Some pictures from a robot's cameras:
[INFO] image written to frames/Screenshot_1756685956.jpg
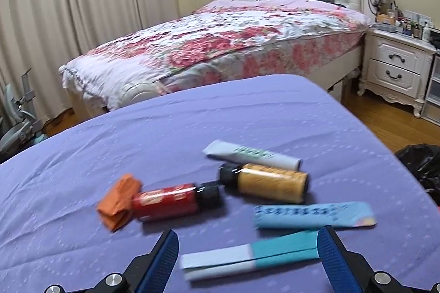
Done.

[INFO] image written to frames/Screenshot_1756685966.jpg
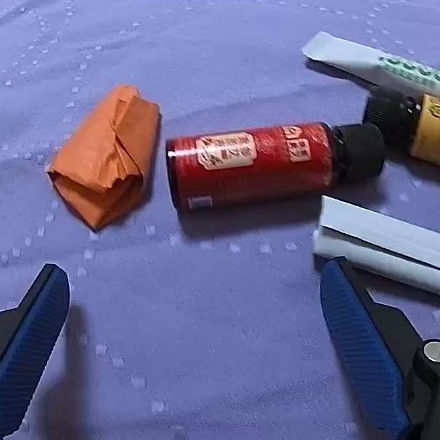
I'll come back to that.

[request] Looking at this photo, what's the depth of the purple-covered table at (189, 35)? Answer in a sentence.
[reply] I'd say 20 centimetres.
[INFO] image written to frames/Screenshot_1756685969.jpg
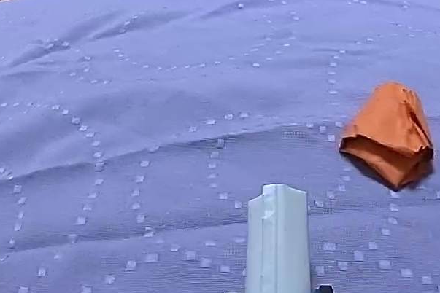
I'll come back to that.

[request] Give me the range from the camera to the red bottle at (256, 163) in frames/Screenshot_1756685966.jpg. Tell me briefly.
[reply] 12 centimetres or so.
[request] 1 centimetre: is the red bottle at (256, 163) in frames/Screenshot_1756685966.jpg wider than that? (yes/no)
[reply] yes
